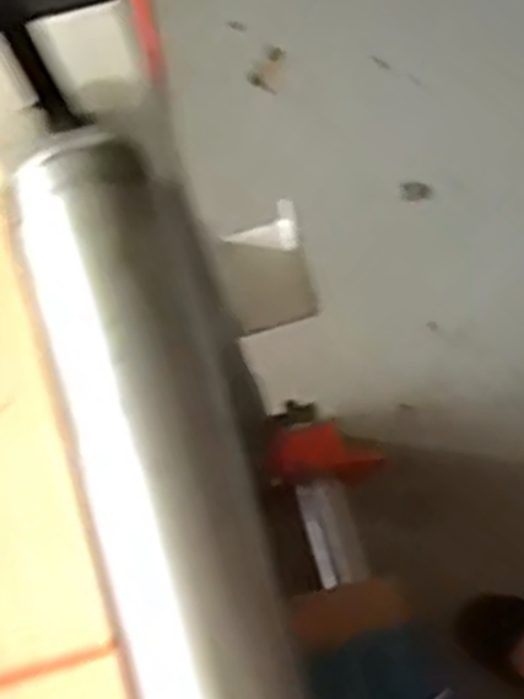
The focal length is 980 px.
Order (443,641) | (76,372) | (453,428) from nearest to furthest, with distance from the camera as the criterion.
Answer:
(76,372)
(443,641)
(453,428)

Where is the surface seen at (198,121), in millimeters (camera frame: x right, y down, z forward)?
(-90, -321, 1453)

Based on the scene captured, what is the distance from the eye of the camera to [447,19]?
1.520 metres

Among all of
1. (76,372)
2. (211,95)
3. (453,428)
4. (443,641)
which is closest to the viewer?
(76,372)

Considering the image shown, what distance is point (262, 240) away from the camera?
2.437 ft

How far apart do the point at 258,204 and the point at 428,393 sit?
1.151 ft

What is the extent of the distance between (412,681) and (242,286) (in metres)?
0.315

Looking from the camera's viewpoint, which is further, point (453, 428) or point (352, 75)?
point (352, 75)

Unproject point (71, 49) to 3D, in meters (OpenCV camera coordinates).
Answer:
(-0.074, -0.115, 0.401)

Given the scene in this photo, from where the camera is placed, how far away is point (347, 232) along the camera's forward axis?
1.377m

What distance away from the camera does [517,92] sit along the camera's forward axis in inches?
57.67

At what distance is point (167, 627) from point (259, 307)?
1.308 ft

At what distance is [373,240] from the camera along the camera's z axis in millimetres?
1377

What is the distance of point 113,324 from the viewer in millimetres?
376

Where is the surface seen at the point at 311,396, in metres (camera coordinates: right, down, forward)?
(0.065, 0.063, 1.305)

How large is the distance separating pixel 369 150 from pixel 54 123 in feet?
3.401

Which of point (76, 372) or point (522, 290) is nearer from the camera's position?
point (76, 372)

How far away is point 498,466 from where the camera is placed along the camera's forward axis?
133.6 centimetres

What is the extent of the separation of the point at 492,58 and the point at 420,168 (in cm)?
23.1

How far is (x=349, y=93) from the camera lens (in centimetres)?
145.6

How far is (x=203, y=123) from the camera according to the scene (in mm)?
1450

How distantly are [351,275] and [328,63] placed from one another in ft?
1.092

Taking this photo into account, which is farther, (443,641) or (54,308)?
(443,641)
